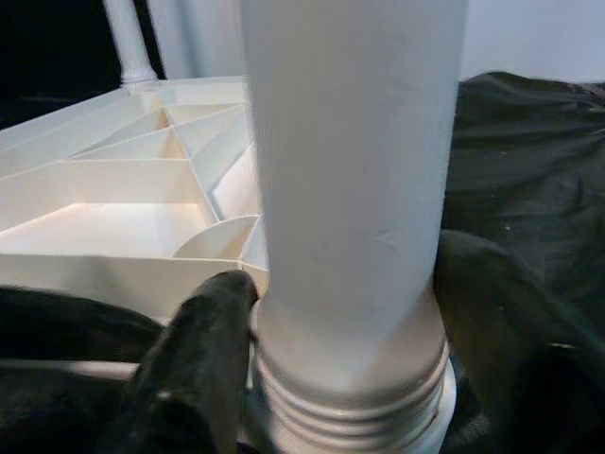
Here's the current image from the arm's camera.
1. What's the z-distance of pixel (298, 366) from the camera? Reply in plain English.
From the lens, pixel (298, 366) is about 0.079 m away.
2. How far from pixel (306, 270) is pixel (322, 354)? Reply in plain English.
A straight line from pixel (322, 354) to pixel (306, 270) would be 0.019 m long.
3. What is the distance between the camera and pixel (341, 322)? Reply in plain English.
The depth of pixel (341, 322) is 0.074 m.
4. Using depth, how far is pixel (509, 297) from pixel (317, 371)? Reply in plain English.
The distance separating pixel (509, 297) and pixel (317, 371) is roughly 0.039 m.
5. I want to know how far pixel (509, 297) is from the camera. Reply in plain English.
Relative to the camera, pixel (509, 297) sits at a depth of 0.064 m.
